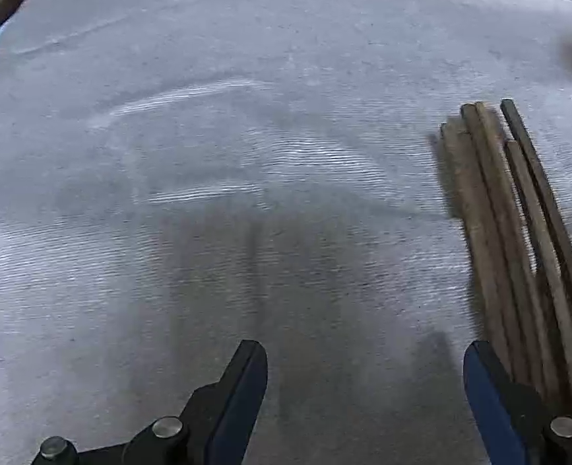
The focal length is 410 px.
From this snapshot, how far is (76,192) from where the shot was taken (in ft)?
0.590

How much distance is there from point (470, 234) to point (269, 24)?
183 mm

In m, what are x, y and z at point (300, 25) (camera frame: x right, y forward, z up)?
(0.005, 0.234, 0.131)

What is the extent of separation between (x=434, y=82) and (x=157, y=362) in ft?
0.632

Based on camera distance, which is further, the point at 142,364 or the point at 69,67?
the point at 69,67

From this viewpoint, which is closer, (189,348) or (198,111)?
(189,348)

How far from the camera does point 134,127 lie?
19.8 cm

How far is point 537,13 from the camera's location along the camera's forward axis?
0.245 meters

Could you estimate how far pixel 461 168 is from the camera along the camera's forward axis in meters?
0.156

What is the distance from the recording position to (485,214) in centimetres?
14.5

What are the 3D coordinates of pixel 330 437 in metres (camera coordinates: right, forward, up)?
(0.013, 0.123, -0.068)

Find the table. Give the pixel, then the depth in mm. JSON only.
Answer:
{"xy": [295, 69], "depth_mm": 211}

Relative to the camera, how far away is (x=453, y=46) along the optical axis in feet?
0.719

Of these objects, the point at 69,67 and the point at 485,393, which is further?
the point at 69,67

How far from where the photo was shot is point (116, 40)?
244 millimetres

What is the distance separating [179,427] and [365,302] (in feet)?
0.280

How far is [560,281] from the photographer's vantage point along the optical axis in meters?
0.129

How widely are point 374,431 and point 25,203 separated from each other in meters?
0.194
